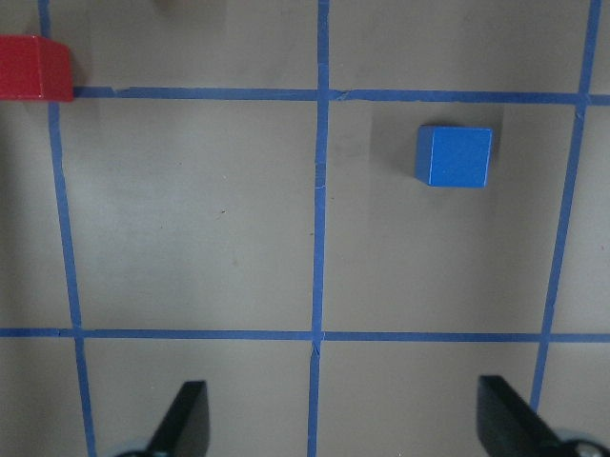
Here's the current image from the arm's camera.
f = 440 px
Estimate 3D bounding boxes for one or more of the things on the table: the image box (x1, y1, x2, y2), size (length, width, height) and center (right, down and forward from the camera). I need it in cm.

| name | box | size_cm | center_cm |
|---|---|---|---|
| blue cube | [416, 126, 492, 188] | [5.2, 4.9, 5.2] | [12.6, -6.5, 39.1] |

